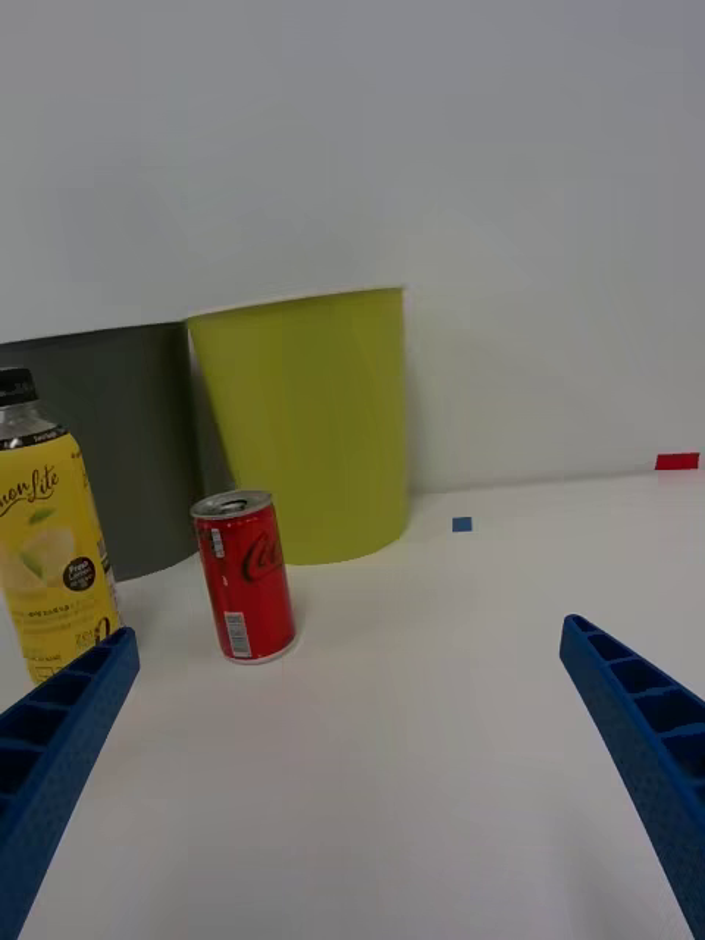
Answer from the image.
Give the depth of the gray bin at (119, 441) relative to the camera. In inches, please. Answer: 19.9in
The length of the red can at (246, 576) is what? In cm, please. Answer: 11.2cm
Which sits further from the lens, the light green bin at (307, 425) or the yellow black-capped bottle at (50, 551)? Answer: The light green bin
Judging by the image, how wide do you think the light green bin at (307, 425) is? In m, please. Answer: 0.169m
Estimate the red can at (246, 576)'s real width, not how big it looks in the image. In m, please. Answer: 0.050m
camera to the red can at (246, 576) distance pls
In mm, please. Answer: 358mm
